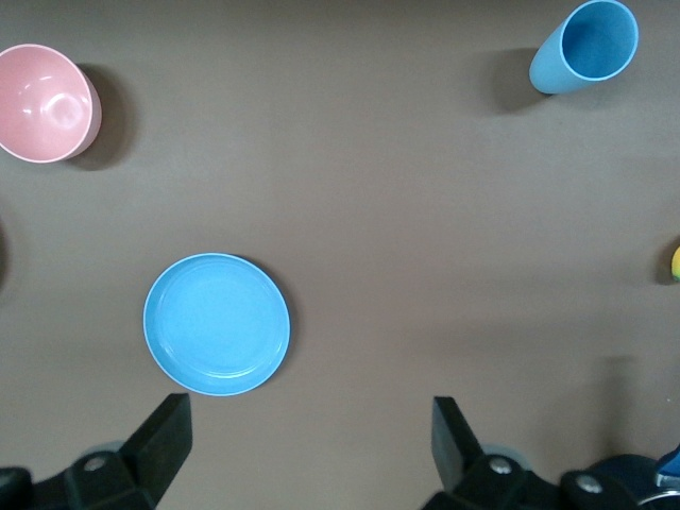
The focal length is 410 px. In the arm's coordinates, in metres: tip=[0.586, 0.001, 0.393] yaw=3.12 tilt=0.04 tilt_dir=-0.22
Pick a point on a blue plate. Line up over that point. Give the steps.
Blue plate: pixel (216, 312)
Where the gripper would land: (342, 269)
Gap right in the image ~ -0.174 m
Gap up in the image ~ -0.058 m
Image right, in the arm's axes = (cos(yaw), sin(yaw)) = (cos(3.12), sin(3.12)) = (-1.000, 0.022)
Image up, in the arm's axes = (-sin(yaw), cos(yaw)) = (-0.022, -1.000)
Move = gap right * image right + gap up * image up = -0.174 * (-1.000, 0.022) + (-0.058) * (-0.022, -1.000) = (0.175, 0.054) m
Goal = tip + move = (0.586, 0.001) + (0.175, 0.054) = (0.761, 0.055) m
Distance to move = sqrt(0.175**2 + 0.054**2) = 0.183 m
Lined up before moving (within 0.02 m)? 0.183 >= 0.02, so no
